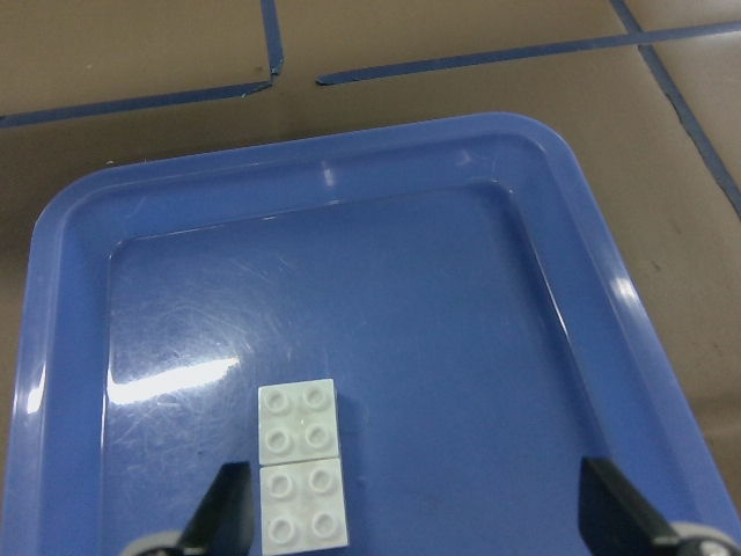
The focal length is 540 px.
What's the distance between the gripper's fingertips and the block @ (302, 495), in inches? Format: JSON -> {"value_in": 2.5}
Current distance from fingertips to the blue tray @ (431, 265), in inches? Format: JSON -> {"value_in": 5.1}
